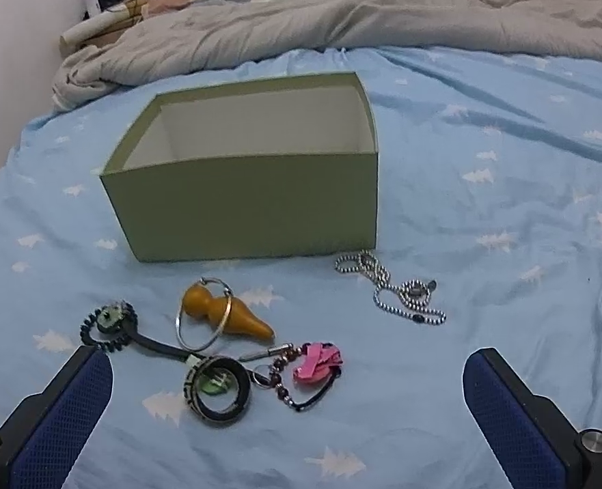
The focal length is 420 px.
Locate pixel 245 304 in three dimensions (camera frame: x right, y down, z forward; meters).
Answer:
(-0.046, 0.050, 0.349)

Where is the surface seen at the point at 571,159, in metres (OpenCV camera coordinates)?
(0.348, -0.105, 0.450)

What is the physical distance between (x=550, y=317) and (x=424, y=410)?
0.133 m

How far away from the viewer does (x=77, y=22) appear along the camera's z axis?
1503 millimetres

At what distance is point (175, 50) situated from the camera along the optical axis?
83.7 cm

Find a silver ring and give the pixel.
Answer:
[182, 328]

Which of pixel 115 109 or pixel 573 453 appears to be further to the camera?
pixel 115 109

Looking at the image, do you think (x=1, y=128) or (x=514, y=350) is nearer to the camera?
(x=514, y=350)

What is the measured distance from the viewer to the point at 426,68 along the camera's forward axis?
67.7 cm

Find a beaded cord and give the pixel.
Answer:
(317,360)

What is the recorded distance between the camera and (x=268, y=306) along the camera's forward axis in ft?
1.136

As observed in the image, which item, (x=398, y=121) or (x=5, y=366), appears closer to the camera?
(x=5, y=366)

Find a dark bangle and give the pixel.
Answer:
(219, 388)

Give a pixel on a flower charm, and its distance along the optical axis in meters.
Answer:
(110,320), 0.341 meters

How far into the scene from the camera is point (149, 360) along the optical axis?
31.8 centimetres

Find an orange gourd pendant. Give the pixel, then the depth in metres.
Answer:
(226, 309), 0.315 metres

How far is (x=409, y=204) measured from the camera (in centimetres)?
42.5

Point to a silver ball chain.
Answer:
(395,293)

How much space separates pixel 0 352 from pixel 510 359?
0.452 metres

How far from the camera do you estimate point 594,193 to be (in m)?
0.400

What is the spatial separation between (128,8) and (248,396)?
69.73 inches

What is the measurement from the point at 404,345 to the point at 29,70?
1614mm

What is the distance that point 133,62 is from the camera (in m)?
0.812
